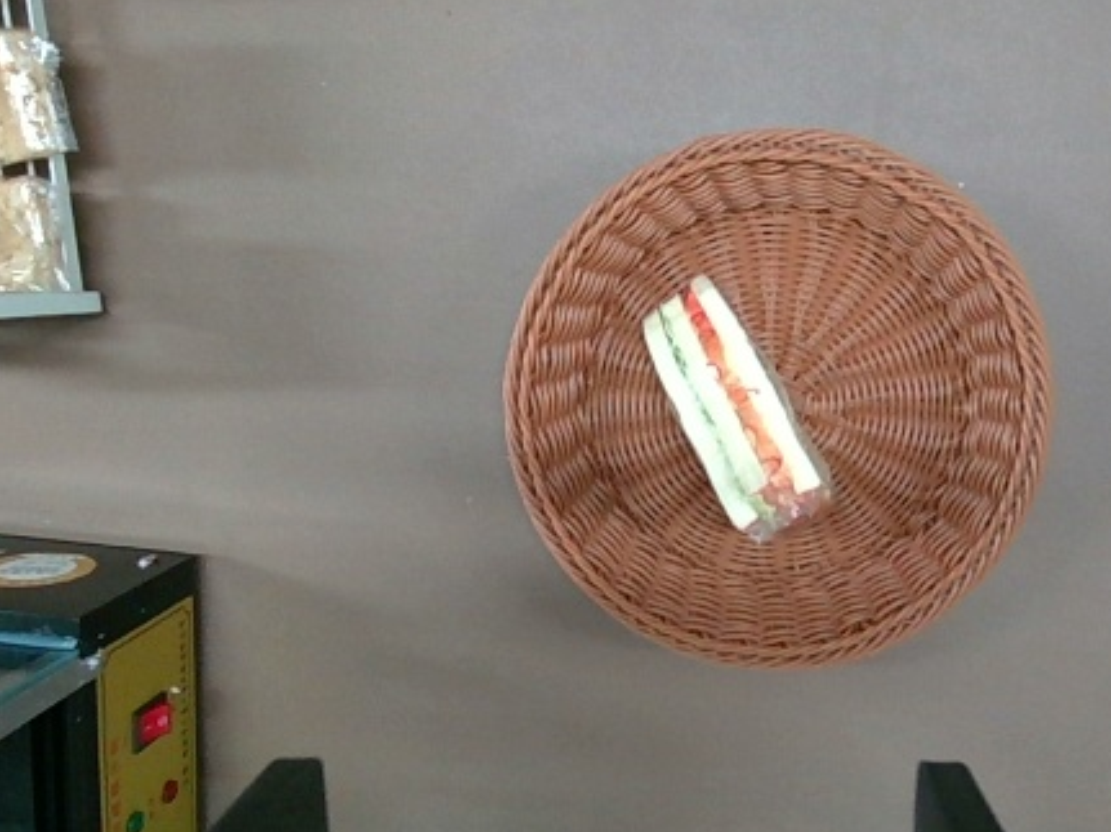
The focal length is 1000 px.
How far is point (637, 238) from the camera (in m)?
0.550
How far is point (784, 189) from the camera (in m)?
0.542
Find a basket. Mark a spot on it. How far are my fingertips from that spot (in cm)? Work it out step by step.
Where the fingertips would meet: pixel (628, 776), depth ≈ 16.3 cm
Basket: pixel (888, 302), depth ≈ 56.7 cm
Ahead = object depth − fingertip depth = 56.7 − 16.3 = 40.4 cm
Right of the fingertips ≈ 11.7 cm
Down from the fingertips ≈ -14.0 cm
Distance = √(ahead² + right² + down²) = √(40.4² + 11.7² + (-14.0)²) = 44.3 cm
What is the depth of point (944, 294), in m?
0.557
